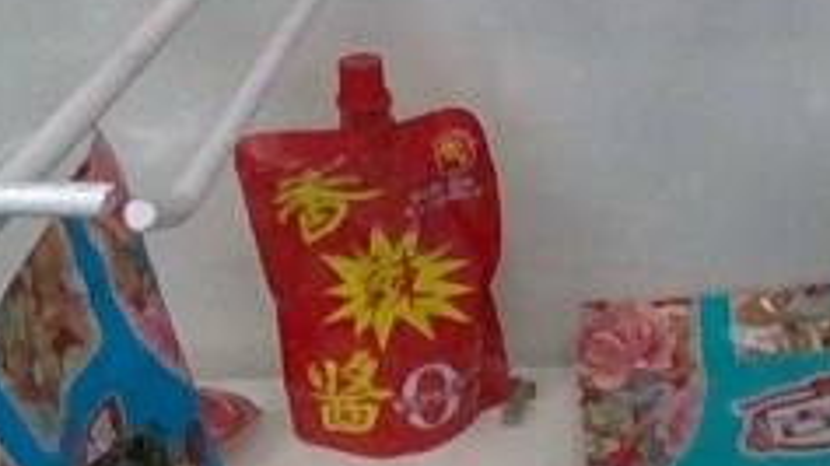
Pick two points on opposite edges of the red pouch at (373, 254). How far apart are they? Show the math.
Actual size ≈ 9.1 cm
Edge pixels: (268, 278), (498, 228)
Size in pixels = √((498 - 268)² + (278 - 228)²) = 235 px
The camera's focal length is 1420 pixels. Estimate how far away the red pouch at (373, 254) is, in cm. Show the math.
Distance from the camera = focal length × actual size / size in pixels = 1420 × 9.1 / 235 = 55.0 cm
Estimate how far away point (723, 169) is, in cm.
60.0
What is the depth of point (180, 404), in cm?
38.1
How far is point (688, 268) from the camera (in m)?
0.622
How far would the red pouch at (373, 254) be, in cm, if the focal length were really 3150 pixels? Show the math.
Distance from the camera = focal length × actual size / size in pixels = 3150 × 9.1 / 235 = 122.0 cm
